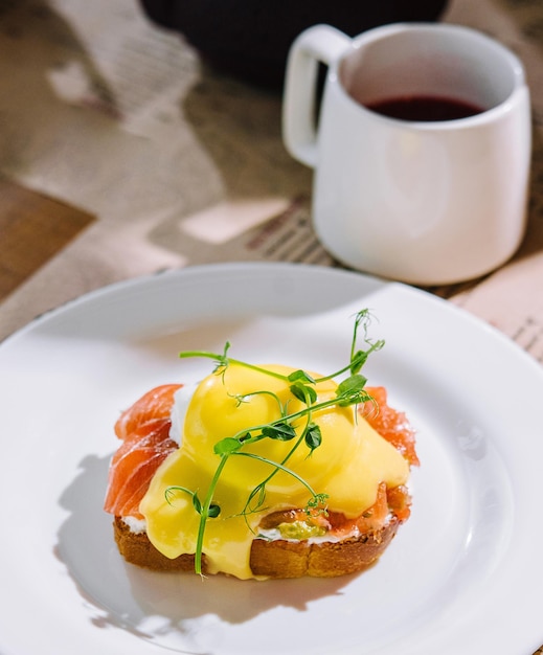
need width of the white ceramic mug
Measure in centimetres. approximately 10.8 centimeters
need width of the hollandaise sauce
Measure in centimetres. approximately 8.7 centimeters
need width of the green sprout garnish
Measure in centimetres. approximately 7.2 centimeters
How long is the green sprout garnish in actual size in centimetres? approximately 11.0 centimeters
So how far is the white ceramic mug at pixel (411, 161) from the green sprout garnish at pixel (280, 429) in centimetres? approximately 15.6 centimeters
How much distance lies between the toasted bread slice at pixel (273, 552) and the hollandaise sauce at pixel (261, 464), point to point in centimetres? approximately 3.6 centimeters
